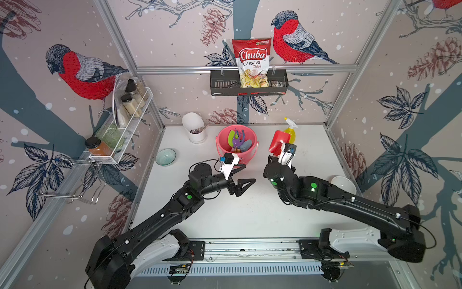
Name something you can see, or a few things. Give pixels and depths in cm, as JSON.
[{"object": "purple toy rake pink handle", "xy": [238, 139], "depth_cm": 98.3}, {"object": "green toy shovel yellow handle", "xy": [230, 137], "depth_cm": 99.8}]
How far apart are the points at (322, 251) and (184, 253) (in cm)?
52.3
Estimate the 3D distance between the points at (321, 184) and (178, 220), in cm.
42.8
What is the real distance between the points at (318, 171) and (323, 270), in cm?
46.6
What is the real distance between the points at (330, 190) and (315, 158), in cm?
63.7
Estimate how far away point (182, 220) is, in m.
0.54
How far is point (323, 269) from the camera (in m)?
0.71
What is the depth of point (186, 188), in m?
0.60
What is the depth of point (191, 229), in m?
0.81
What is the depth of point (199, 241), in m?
0.77
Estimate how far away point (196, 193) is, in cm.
58.6
